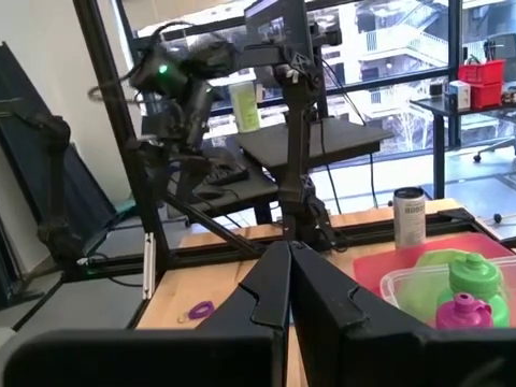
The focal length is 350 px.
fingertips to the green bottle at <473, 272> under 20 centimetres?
No
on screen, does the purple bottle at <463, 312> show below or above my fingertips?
Below
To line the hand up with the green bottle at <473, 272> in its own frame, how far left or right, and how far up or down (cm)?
Right by 22.1 centimetres, down by 15.5 centimetres
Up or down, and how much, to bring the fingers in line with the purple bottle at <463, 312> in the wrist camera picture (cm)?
Down by 15.8 centimetres
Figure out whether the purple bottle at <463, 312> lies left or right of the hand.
Right
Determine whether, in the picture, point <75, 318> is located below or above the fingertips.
Below
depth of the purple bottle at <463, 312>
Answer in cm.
31.9 centimetres
